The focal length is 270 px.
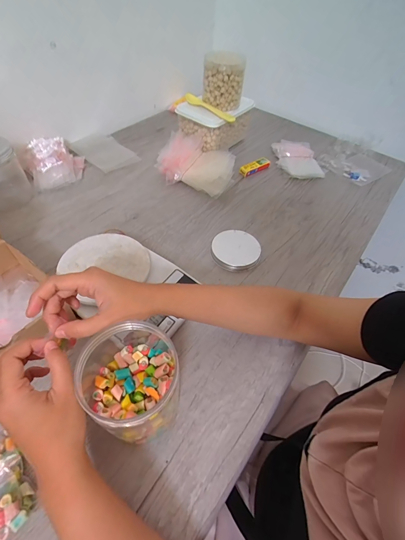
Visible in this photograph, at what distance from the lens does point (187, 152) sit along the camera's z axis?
597mm

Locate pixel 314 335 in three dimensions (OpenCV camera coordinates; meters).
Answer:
(0.139, 0.082, 0.340)

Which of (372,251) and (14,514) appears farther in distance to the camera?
(372,251)

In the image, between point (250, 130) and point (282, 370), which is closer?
point (282, 370)

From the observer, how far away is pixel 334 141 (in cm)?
80.4

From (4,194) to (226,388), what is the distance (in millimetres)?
567

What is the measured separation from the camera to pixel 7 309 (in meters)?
0.39

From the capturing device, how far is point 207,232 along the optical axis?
0.54m

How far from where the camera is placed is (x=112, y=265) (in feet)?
1.38

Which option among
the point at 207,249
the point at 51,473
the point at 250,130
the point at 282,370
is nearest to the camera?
the point at 51,473

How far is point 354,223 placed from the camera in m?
0.61

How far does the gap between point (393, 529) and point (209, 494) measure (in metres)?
0.17

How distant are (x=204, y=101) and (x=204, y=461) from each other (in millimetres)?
726

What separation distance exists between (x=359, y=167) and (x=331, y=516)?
77.3 cm

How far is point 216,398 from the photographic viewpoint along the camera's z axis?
1.142 feet

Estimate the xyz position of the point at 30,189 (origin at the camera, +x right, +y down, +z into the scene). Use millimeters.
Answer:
(-359, -167, 569)

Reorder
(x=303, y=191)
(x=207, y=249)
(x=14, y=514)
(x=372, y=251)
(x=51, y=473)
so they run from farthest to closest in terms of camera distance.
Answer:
(x=372, y=251) > (x=303, y=191) > (x=207, y=249) > (x=14, y=514) > (x=51, y=473)

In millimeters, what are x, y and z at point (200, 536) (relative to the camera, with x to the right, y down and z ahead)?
(-2, 261, 267)

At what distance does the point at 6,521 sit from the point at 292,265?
1.609 ft

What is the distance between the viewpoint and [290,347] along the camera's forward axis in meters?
0.40

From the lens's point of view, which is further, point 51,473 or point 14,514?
point 14,514

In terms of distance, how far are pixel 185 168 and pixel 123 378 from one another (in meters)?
0.46

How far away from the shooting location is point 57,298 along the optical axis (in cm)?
27.4
